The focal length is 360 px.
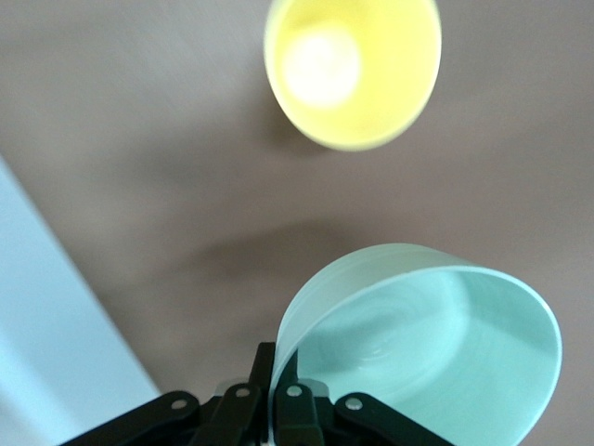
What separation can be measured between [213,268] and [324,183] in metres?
0.103

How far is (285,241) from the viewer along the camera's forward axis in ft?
0.878

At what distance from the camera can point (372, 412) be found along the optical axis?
10.5cm

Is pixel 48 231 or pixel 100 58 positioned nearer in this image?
pixel 100 58

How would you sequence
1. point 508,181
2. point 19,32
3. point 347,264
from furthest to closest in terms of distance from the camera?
point 508,181, point 19,32, point 347,264

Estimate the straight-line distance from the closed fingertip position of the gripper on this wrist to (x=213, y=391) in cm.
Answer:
18.5

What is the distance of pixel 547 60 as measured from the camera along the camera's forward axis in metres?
0.241

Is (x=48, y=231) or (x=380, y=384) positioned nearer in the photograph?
(x=380, y=384)

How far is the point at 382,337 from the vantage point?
20.2 centimetres

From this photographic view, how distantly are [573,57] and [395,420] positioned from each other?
27.2 cm

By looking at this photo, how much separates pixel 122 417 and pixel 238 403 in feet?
0.110

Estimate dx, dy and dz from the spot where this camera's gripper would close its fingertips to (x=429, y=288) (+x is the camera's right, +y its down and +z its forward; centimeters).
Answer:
(8.0, -2.9, 3.0)

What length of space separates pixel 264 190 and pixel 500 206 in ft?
0.612

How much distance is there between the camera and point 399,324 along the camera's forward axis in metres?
0.200

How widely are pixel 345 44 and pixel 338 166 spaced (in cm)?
7.7

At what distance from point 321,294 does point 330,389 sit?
0.269 ft

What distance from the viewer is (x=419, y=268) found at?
0.129 metres

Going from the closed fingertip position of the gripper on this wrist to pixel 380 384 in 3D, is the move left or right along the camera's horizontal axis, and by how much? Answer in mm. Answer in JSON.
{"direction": "right", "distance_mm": 56}

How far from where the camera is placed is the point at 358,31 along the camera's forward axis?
210mm

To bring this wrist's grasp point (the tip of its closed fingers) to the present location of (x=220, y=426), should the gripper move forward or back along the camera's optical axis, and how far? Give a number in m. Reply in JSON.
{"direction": "back", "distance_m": 0.071}

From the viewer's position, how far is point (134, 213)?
0.243m

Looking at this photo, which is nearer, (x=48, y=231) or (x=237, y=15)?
(x=237, y=15)

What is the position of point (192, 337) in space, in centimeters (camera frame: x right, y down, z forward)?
(-8.7, 8.9, 29.0)

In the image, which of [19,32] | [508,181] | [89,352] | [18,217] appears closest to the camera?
[19,32]

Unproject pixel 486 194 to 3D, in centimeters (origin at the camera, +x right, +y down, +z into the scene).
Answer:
(14.4, -2.5, 27.6)

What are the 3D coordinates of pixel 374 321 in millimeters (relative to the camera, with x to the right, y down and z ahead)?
(41, 52, 198)

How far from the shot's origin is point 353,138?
17.8 cm
